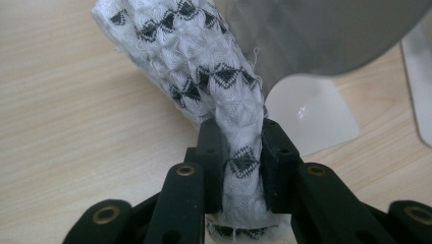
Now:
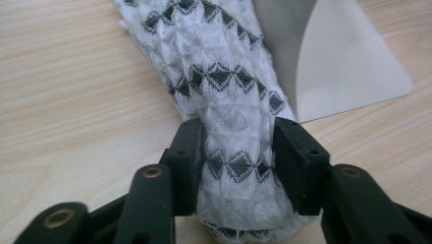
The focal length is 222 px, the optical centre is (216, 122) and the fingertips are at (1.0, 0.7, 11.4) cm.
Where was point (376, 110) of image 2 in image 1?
[329, 153]
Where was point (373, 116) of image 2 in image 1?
[327, 158]
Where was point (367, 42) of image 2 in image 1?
[325, 93]
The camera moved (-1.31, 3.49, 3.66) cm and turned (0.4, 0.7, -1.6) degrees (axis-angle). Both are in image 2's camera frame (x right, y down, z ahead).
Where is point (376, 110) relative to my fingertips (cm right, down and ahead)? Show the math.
Match in image 1: (329, 153)
Lens distortion: small
With the camera's turn undone = (329, 153) rotated by (-0.4, -0.7, 1.6) degrees = (325, 157)
Shift in x = 325 - 376 = -51 px
Pixels from centre = 325 - 216 = 109 px
Depth = (focal length · move right - pixels from centre · move ahead) / shift = (222 · (-1.31) - 109 · 3.66) / (-51) = (-290.82 - 398.94) / (-51) = -689.76 / (-51) = 13.5 cm
Right of the camera ≈ 9.9 cm
Down from the camera ≈ -0.7 cm
Offset = (right, down, depth) - fingertips = (9.9, -0.7, 13.5) - (1.0, 0.7, 11.4) = (8.9, -1.4, 2.1) cm
Between the fingers? no
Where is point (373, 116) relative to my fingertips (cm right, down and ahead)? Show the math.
Match in image 1: (327, 158)
Lens distortion: small
With the camera's turn undone = (327, 158) rotated by (-0.4, -0.7, 1.6) degrees = (323, 162)
Shift in x = 323 - 373 = -50 px
Pixels from centre = 323 - 216 = 107 px
Depth = (focal length · move right - pixels from centre · move ahead) / shift = (222 · (-1.31) - 107 · 3.66) / (-50) = (-290.82 - 391.62) / (-50) = -682.44 / (-50) = 13.6 cm
Right of the camera = (x - centre x) · depth / focal length = (373 - 216) · 13.6 / 222 = 9.6 cm
Down from the camera = (y - centre y) · depth / focal length = (116 - 122) · 13.6 / 222 = -0.4 cm
Offset = (right, down, depth) - fingertips = (9.6, -0.4, 13.6) - (1.0, 0.7, 11.4) = (8.6, -1.1, 2.2) cm
Between the fingers? no
